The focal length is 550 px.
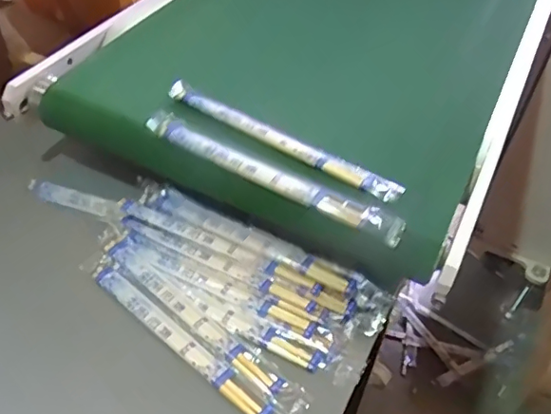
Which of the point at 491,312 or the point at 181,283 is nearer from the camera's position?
the point at 181,283

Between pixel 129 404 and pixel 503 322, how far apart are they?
85.0cm

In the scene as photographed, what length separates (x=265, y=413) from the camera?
0.394 meters

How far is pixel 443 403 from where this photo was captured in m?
1.012

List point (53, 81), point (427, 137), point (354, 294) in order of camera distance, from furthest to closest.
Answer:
point (427, 137) → point (53, 81) → point (354, 294)

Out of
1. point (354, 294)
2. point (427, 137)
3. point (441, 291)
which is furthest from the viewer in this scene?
point (427, 137)

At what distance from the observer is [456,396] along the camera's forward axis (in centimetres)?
101.7

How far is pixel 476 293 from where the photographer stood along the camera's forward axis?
1171mm

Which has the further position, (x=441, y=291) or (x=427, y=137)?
(x=427, y=137)

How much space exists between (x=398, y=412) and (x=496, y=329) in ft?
1.100

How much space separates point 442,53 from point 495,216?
433 millimetres

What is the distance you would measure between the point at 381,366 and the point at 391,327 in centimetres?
30.7

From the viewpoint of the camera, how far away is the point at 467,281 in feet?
3.895

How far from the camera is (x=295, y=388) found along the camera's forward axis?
41.0cm

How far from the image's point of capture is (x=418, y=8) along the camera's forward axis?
71.2cm

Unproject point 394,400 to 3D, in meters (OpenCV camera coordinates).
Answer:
(0.220, 0.357, 1.013)

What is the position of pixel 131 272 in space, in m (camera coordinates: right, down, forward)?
(-0.122, 0.055, 0.465)

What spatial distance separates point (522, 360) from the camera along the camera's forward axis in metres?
1.054

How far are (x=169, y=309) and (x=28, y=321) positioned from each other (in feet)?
0.656

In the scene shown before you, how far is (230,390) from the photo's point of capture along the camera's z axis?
40.6cm

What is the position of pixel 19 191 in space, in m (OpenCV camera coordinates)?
(-0.262, -0.016, 0.562)

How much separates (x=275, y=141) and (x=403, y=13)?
384 mm

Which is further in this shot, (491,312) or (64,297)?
(491,312)
